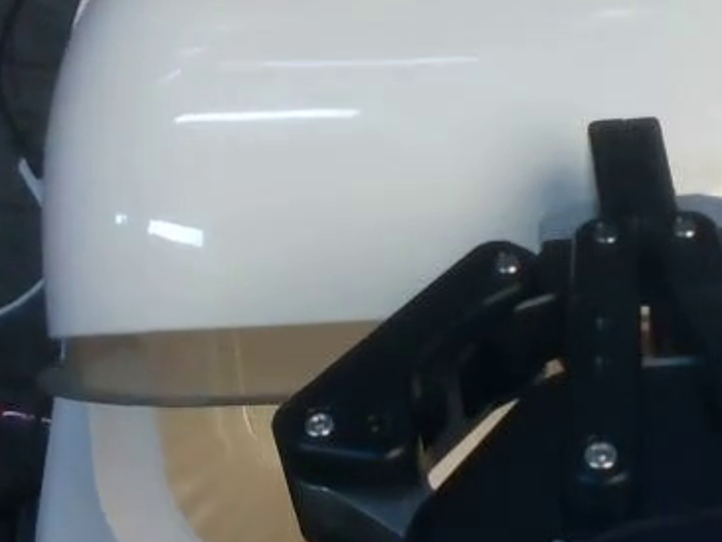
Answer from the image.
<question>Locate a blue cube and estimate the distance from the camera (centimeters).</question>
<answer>There isn't a blue cube in this view.</answer>
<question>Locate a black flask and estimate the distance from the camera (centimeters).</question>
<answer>I can't spot any black flask.</answer>
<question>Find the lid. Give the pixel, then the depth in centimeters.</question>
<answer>[507, 42], 28.0 centimeters</answer>
